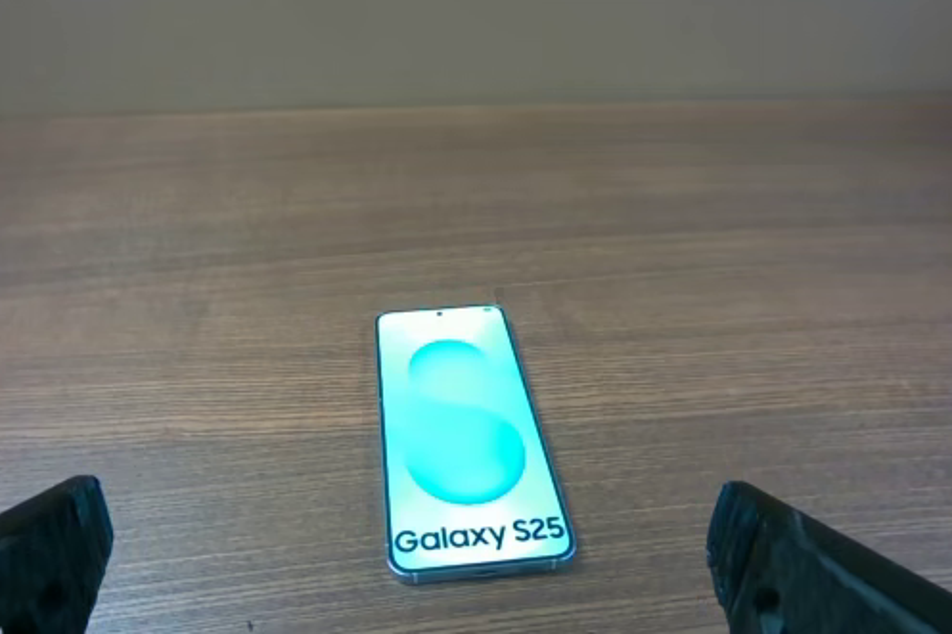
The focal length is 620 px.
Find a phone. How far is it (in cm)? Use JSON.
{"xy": [477, 512], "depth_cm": 23.7}
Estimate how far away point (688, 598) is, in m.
0.220
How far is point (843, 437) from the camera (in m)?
0.275
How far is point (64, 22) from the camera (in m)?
0.517
